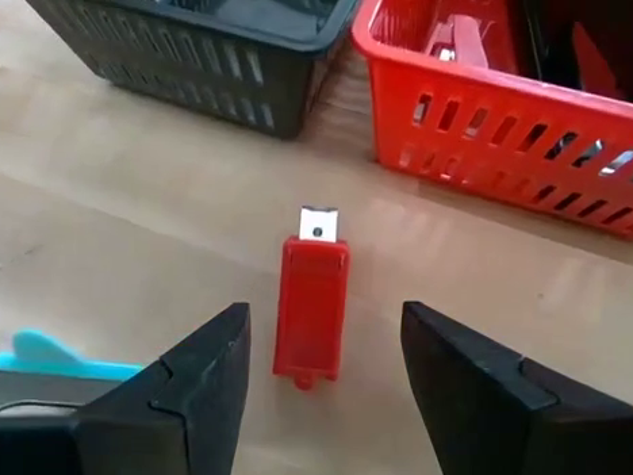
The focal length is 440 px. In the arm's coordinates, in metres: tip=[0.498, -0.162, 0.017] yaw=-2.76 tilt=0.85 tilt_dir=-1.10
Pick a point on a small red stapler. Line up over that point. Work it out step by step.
Small red stapler: pixel (310, 305)
Spot straight below the gripper: (332, 318)
Gap right in the image: about -0.006 m
Gap up in the image: about 0.002 m
Image right, in the arm's axes = (cos(yaw), sin(yaw)) = (cos(-2.76), sin(-2.76)) = (-0.928, -0.372)
Image up, in the arm's axes = (-sin(yaw), cos(yaw)) = (0.372, -0.928)
Move = gap right * image right + gap up * image up = -0.006 * (-0.928, -0.372) + 0.002 * (0.372, -0.928) = (0.006, 0.000) m
Goal = tip + move = (0.498, -0.162) + (0.006, 0.000) = (0.504, -0.162) m
Distance to move = sqrt(0.006^2 + 0.000^2) = 0.006 m
Lined up before moving (within 0.02 m)? 0.006 < 0.02, so yes
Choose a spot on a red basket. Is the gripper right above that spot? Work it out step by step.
Red basket: pixel (553, 136)
Spot straight below the gripper: (332, 318)
Gap right in the image: about 0.055 m
Gap up in the image: about 0.037 m
Image right, in the arm's axes = (cos(yaw), sin(yaw)) = (cos(-2.76), sin(-2.76)) = (-0.928, -0.372)
Image up, in the arm's axes = (-sin(yaw), cos(yaw)) = (0.372, -0.928)
Move = gap right * image right + gap up * image up = 0.055 * (-0.928, -0.372) + 0.037 * (0.372, -0.928) = (-0.037, -0.055) m
Goal = tip + move = (0.498, -0.162) + (-0.037, -0.055) = (0.461, -0.217) m
Distance to move = sqrt((-0.037)^2 + (-0.055)^2) = 0.066 m
Lined up (within 0.02 m)? 0.066 >= 0.02, so no
